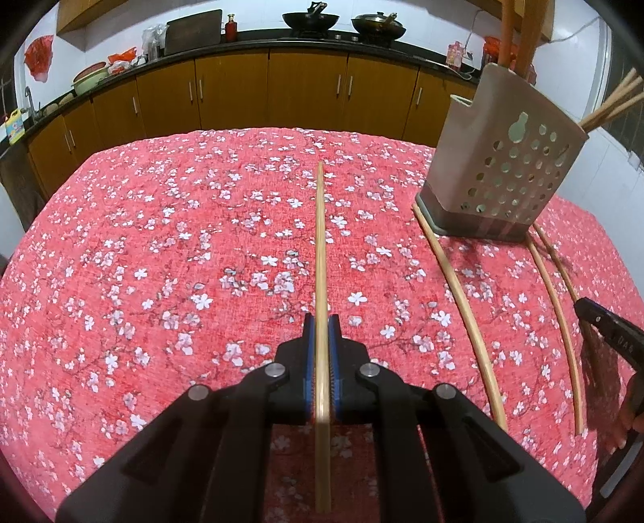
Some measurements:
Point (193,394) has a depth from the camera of 0.062 m.
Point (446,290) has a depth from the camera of 0.151 m.
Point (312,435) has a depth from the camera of 0.093 m.
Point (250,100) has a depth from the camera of 1.012 m.
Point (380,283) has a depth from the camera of 0.151 m.
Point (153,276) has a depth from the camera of 0.136 m.
